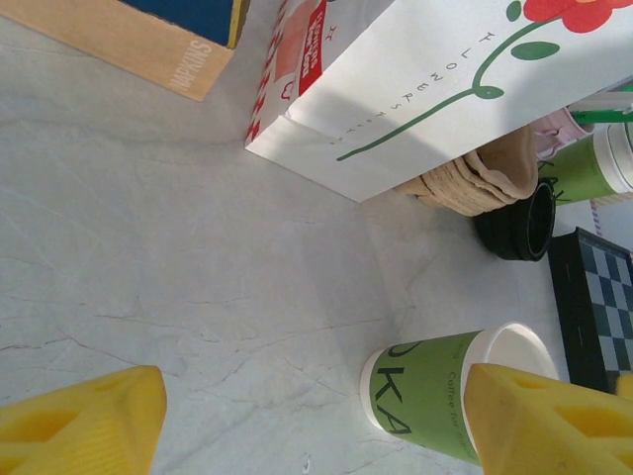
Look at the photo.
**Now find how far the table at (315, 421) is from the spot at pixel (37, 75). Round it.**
approx. 27 centimetres

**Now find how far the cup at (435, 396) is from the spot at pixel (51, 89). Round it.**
approx. 28 centimetres

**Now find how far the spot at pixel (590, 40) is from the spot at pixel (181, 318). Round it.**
approx. 25 centimetres

